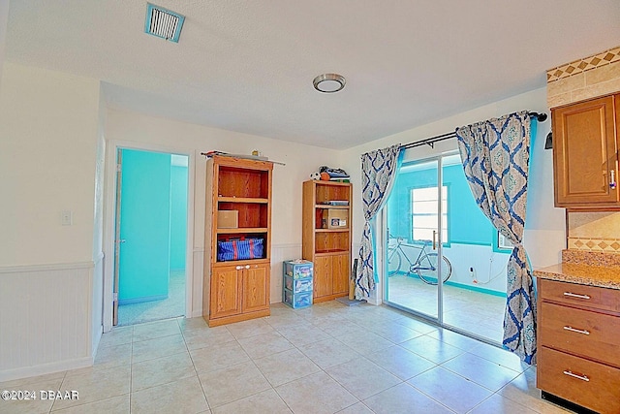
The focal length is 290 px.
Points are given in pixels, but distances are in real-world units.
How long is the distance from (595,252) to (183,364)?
3.55 metres

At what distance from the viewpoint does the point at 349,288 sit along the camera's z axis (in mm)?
4641

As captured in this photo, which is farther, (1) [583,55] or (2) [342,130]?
(2) [342,130]

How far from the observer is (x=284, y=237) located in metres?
4.59

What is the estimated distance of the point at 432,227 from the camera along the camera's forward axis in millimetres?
3932

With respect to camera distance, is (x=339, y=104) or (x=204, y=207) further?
(x=204, y=207)

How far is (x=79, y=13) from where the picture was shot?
1.76 metres

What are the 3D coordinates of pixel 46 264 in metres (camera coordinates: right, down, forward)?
(-2.20, 0.48, 2.44)

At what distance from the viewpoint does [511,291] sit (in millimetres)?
2639

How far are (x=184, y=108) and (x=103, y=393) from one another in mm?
2724

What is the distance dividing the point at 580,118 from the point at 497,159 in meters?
0.69

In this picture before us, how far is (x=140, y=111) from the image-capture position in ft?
11.1

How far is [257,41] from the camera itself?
79.3 inches

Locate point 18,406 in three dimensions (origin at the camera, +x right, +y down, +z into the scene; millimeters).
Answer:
(-2004, 1374, 2008)

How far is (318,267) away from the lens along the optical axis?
4.54 metres

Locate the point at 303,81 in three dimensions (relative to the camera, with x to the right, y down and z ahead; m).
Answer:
(-0.06, -1.12, 2.61)

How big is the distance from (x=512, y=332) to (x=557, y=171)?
1434 millimetres

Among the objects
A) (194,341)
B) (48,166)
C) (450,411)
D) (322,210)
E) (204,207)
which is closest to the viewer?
(450,411)

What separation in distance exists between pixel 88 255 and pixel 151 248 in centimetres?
209

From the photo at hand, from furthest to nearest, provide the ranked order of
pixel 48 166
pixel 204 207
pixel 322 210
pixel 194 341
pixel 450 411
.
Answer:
pixel 322 210 > pixel 204 207 > pixel 194 341 > pixel 48 166 > pixel 450 411

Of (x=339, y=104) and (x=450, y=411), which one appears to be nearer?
(x=450, y=411)

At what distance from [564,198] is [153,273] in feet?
16.9

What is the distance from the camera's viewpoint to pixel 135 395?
84.8 inches
